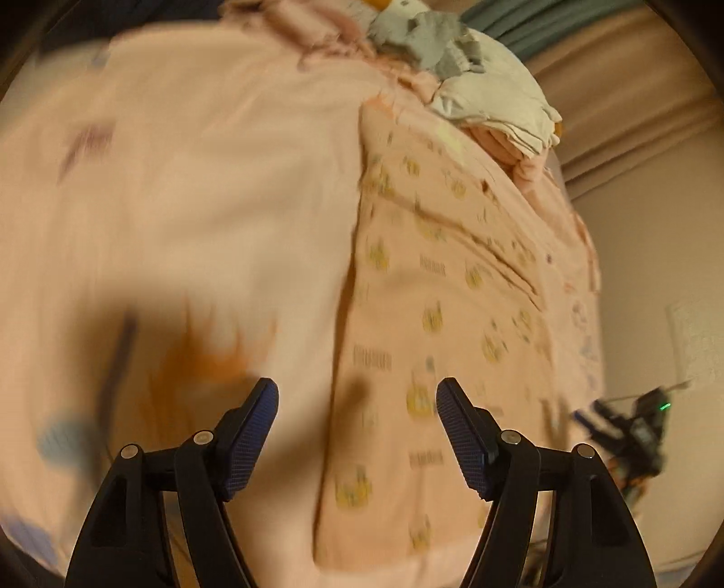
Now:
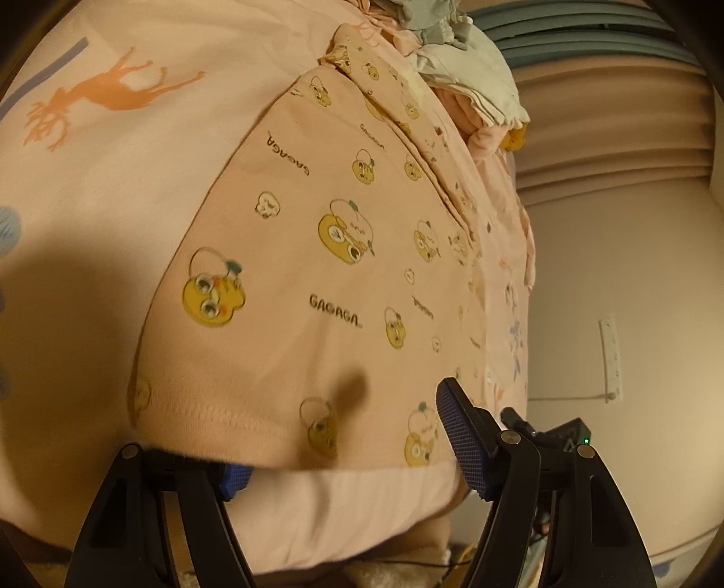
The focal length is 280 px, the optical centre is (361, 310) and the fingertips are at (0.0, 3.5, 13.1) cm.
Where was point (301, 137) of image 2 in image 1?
[377, 333]
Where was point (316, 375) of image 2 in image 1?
[418, 508]
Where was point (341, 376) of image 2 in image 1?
[434, 500]
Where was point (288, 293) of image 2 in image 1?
[395, 466]
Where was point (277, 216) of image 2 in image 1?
[377, 422]
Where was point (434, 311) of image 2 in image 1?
[503, 406]
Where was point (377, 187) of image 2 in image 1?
[446, 327]
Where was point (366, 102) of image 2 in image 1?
[418, 222]
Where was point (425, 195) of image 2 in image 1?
[488, 294]
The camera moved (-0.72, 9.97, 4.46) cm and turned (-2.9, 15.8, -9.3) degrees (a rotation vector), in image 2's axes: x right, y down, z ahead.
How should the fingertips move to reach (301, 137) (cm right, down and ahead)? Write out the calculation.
Same point in image 1: (377, 333)
Lens distortion: too large to triangulate
Depth ≈ 13.3 cm
Right of the camera ≈ -3.3 cm
Down from the camera ≈ -9.7 cm
Offset = (right, down, depth) - fingertips = (-3.3, -9.7, 13.3) - (0.0, 3.5, 13.1) = (-3.3, -13.2, 0.2) cm
Between the fingers? no
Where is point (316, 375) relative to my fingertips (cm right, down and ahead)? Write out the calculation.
Same point in image 1: (418, 508)
Lens distortion: too large to triangulate
Depth ≈ 12.1 cm
Right of the camera = (x - centre x) × depth / focal length = (316 - 361) × 12.1 / 280 = -1.9 cm
Down from the camera = (y - centre y) × depth / focal length = (375 - 310) × 12.1 / 280 = 2.8 cm
Offset = (right, down, depth) - fingertips = (-1.9, 2.8, 12.1) - (0.0, 3.5, 13.1) = (-1.9, -0.7, -1.0) cm
Between the fingers? yes
